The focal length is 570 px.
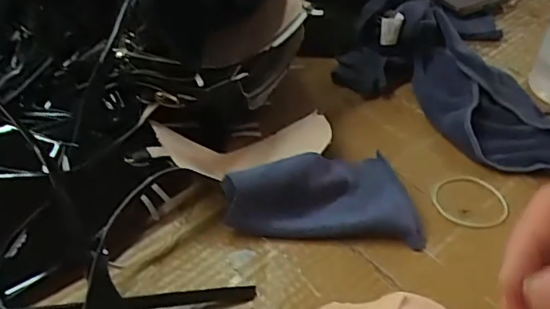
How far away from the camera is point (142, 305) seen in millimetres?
366

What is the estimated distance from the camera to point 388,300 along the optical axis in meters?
0.29

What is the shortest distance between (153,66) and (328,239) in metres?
0.19

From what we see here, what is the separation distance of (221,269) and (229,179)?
6.4 centimetres

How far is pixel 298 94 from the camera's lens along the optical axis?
54.6cm

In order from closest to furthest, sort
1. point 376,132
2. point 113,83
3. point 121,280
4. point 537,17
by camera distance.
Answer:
point 121,280 → point 113,83 → point 376,132 → point 537,17

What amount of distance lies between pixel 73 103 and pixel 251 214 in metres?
0.17

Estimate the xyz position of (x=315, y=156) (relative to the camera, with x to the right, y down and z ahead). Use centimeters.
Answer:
(3.1, 0.1, 43.9)

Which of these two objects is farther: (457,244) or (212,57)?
(212,57)

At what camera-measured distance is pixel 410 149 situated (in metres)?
0.49

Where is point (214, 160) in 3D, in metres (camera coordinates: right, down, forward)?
(-0.050, 0.005, 0.468)

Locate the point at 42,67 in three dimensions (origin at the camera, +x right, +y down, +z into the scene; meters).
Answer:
(-0.193, -0.072, 0.470)

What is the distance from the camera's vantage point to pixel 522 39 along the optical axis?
61.9cm

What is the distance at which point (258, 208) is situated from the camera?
417 millimetres

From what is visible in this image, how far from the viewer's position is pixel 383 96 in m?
0.55

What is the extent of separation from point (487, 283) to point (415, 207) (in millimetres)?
75

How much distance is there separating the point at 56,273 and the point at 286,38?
0.25 metres

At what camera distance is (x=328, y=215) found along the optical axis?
42.5 cm

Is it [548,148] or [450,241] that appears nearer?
[450,241]

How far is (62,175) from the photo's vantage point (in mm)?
406

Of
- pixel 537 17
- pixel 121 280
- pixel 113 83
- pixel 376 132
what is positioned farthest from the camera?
pixel 537 17

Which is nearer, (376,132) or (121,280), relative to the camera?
(121,280)

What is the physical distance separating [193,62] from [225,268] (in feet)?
0.62
